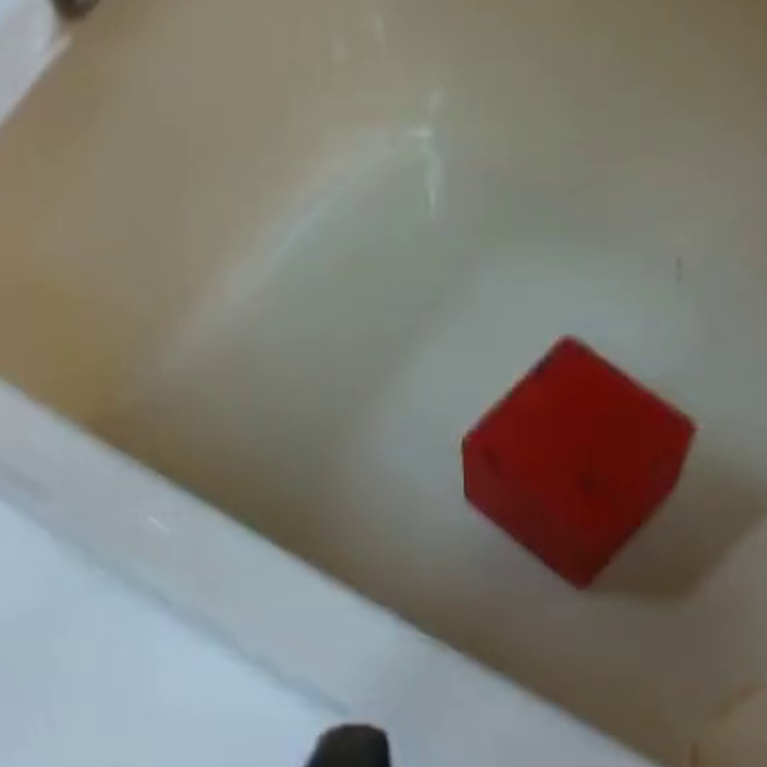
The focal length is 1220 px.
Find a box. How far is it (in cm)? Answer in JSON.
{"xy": [205, 569], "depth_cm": 25.5}
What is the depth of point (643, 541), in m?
0.40
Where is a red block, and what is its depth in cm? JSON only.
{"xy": [579, 458], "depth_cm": 35.5}
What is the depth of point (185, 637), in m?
0.38
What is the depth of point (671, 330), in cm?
43.8
